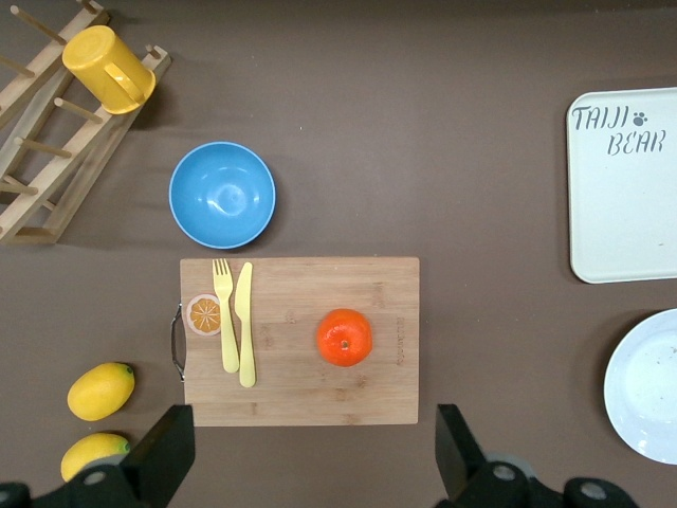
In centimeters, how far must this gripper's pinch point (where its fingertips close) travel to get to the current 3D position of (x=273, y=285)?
41.0

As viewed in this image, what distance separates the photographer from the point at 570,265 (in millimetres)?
580

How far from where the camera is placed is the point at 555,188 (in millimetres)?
575

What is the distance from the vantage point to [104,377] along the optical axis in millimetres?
536

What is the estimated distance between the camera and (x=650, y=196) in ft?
1.891

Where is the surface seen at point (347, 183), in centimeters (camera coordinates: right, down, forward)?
(0.8, -10.4, 57.0)

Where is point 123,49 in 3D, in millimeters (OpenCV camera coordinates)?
(-248, -238, 462)

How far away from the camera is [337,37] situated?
55.9 centimetres

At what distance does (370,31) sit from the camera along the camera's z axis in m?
0.559

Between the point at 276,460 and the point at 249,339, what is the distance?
7.32 inches

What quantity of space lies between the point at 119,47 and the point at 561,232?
608 millimetres

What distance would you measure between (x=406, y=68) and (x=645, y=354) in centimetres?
52.9

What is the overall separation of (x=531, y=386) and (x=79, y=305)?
656mm

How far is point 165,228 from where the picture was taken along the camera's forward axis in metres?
0.570

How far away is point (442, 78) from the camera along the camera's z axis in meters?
0.564

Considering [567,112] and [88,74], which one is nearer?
[88,74]

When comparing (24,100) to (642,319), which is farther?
(642,319)

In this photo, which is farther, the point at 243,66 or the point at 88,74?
the point at 243,66

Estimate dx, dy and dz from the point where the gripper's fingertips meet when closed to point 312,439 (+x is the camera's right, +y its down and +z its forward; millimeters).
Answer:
(-32, 198, 424)

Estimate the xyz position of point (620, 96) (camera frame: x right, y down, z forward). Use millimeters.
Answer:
(389, -226, 568)

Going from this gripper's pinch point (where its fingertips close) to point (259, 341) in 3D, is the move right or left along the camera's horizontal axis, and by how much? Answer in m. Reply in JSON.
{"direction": "left", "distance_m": 0.104}

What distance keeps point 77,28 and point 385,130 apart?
0.424 metres

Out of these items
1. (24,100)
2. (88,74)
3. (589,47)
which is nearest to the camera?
(88,74)

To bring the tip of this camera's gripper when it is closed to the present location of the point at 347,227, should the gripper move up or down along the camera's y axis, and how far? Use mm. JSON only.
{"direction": "up", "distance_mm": 107}

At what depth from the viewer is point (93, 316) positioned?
576 mm

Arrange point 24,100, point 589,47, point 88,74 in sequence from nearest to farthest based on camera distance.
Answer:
point 88,74
point 24,100
point 589,47

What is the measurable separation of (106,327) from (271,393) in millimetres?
252
